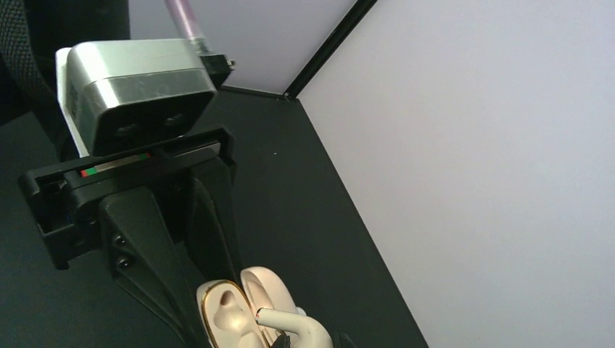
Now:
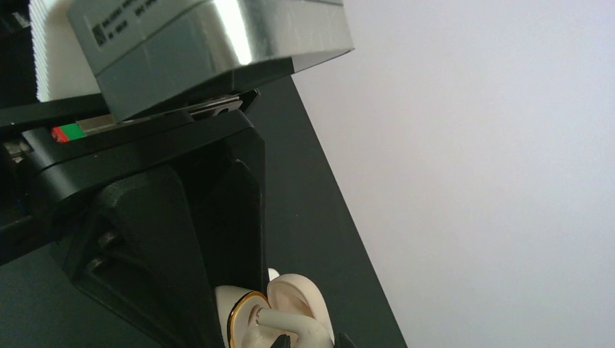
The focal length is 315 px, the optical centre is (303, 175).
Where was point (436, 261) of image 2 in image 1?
[470, 297]
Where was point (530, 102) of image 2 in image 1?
[537, 130]
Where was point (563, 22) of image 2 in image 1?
[554, 54]
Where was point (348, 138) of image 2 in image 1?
[370, 179]
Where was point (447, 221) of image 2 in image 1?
[475, 254]
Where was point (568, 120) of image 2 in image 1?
[579, 144]
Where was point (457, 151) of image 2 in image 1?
[474, 184]
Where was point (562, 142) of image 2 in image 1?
[577, 166]
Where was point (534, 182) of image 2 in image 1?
[556, 208]
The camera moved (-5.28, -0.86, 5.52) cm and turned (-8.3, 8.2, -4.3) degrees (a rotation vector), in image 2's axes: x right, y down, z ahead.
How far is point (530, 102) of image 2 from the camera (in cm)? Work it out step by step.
Same point in image 1: (537, 130)
Lens distortion: small
With the camera's turn undone = (537, 130) rotated by (8.3, -8.2, 4.3) degrees = (482, 104)
Shift in x = 482 − 530 = -48 px
Pixels from centre = 482 − 303 = 179 px
Depth = (focal length × move right − pixels from centre × move ahead) ÷ shift = (315 × (-5.28) − 179 × 5.52) ÷ (-48) = (-1663.2 − 988.08) ÷ (-48) = -2651.28 ÷ (-48) = 55.2 cm
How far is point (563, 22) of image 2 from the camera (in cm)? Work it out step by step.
Same point in image 1: (554, 54)
Lens distortion: small
With the camera's turn undone = (554, 54) rotated by (8.3, -8.2, 4.3) degrees = (509, 31)
Shift in x = 509 − 563 = -54 px
Pixels from centre = 509 − 303 = 206 px
Depth = (focal length × move right − pixels from centre × move ahead) ÷ shift = (315 × (-5.28) − 206 × 5.52) ÷ (-54) = (-1663.2 − 1137.12) ÷ (-54) = -2800.32 ÷ (-54) = 51.9 cm
